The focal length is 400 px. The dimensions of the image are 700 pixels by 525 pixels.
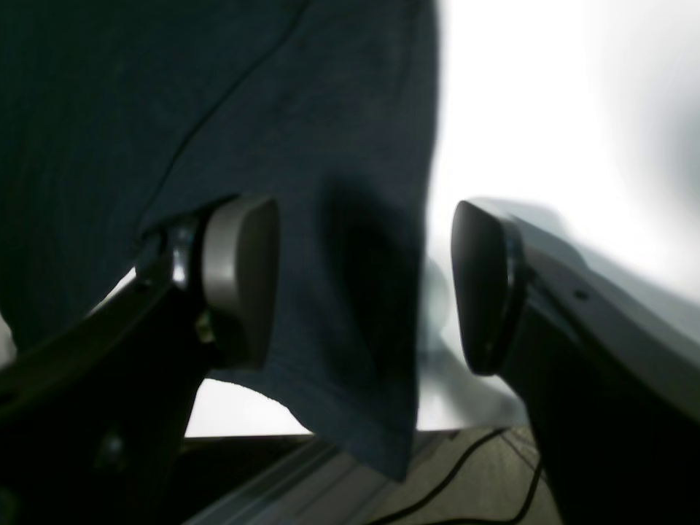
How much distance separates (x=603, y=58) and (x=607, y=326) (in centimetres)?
6.5

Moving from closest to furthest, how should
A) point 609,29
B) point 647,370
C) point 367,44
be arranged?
1. point 647,370
2. point 609,29
3. point 367,44

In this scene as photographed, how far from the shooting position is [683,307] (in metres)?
0.090

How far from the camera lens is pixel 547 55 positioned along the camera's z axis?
3.79 inches

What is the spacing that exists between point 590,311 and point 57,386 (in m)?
0.083

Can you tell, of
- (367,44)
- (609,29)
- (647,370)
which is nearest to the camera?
(647,370)

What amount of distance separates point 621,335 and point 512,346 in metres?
0.026

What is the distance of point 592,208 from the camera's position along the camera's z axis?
9.7cm

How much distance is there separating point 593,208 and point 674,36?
0.038 m

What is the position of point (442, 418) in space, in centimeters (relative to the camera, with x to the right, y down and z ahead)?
(3.2, 5.4, 13.8)

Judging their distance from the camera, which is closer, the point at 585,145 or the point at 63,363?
the point at 63,363

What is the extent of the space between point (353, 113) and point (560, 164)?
65 millimetres

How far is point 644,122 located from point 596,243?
2.9 cm

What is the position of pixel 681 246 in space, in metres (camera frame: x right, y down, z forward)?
(0.076, -0.004, 0.089)

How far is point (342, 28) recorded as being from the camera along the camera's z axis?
13.5 centimetres

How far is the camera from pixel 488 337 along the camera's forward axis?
0.290 ft

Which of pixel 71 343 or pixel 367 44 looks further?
pixel 367 44

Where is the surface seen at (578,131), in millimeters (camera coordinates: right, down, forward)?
(56, -32, 96)

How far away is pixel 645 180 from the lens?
0.294 ft

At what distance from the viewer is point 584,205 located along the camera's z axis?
98 millimetres

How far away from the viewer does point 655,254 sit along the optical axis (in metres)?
0.092

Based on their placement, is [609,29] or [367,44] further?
[367,44]

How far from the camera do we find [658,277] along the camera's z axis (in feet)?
0.303
